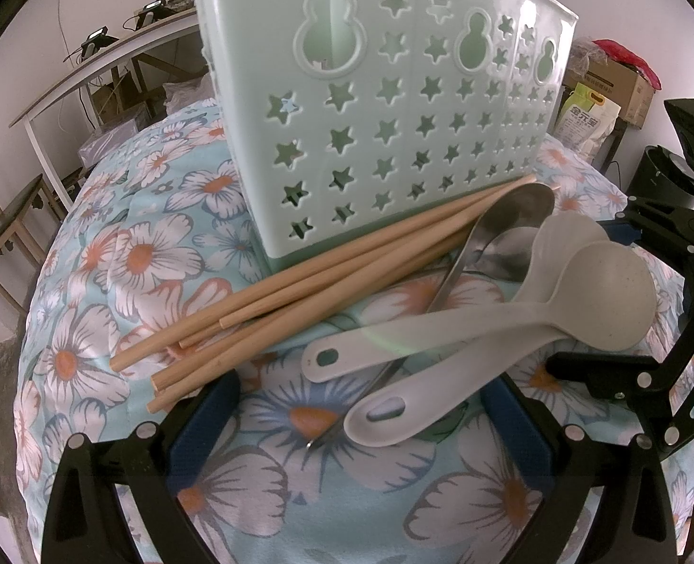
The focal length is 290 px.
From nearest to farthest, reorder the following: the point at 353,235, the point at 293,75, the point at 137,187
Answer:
the point at 293,75
the point at 353,235
the point at 137,187

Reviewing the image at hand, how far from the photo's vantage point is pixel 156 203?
172 millimetres

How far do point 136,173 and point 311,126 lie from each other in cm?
23.5

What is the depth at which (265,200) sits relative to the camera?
104 millimetres

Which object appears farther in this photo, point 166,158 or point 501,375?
point 166,158

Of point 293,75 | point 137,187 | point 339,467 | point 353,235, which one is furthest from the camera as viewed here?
point 137,187

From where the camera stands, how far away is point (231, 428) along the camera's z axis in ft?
0.34

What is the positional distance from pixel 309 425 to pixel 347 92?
123 millimetres

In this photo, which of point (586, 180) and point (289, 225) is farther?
point (586, 180)

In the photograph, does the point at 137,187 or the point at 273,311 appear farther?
the point at 137,187

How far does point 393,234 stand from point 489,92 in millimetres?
89

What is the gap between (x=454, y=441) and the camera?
98 mm

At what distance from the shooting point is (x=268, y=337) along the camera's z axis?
0.11m

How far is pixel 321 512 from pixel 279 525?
0.02 meters

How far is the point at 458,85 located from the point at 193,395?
0.546 ft

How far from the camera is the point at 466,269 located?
0.474 feet

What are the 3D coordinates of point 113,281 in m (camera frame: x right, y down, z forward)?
(-0.130, -0.001, 0.124)

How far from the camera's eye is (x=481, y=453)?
0.309 ft

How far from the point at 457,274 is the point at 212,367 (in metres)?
0.12

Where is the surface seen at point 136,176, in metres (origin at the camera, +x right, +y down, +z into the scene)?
(-0.199, -0.101, 0.211)

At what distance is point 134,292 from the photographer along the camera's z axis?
12.2 cm

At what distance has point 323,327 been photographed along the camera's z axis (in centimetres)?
12.4

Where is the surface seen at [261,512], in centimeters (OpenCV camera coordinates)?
(-3.3, 8.5, 8.0)
